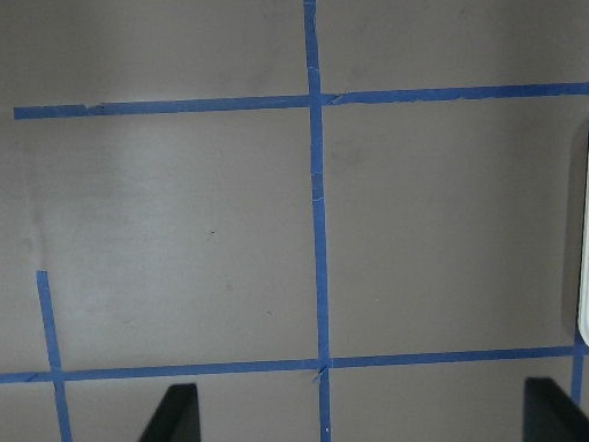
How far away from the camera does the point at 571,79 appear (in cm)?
43.4

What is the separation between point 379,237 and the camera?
47.1 centimetres

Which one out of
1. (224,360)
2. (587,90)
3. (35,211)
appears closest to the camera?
(587,90)

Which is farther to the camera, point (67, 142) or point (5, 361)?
point (5, 361)

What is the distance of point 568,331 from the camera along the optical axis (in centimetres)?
48.9

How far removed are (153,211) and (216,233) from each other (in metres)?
0.056

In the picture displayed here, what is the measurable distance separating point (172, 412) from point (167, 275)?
0.361 m

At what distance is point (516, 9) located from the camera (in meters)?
0.422

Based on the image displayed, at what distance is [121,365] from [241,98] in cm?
26.8

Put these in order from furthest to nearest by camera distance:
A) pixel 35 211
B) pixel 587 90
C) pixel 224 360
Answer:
pixel 224 360 > pixel 35 211 > pixel 587 90

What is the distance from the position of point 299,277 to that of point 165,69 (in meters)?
0.210

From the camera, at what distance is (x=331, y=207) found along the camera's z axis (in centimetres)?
46.5

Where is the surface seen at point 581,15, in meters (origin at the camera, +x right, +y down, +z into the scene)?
(0.235, -0.168, 0.421)

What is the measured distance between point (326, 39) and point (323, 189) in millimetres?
124

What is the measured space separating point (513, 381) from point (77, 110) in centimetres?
45.9

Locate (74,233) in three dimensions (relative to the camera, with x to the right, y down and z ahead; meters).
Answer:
(-0.191, 0.011, 0.475)

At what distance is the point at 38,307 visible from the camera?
493mm

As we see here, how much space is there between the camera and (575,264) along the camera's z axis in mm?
473

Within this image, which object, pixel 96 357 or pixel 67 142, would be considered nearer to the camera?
pixel 67 142

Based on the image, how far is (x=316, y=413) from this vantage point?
20.26 inches

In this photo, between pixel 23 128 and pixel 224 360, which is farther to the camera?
pixel 224 360

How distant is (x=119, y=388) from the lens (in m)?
0.512

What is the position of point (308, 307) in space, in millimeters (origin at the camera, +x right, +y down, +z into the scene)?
(13, 78, 489)
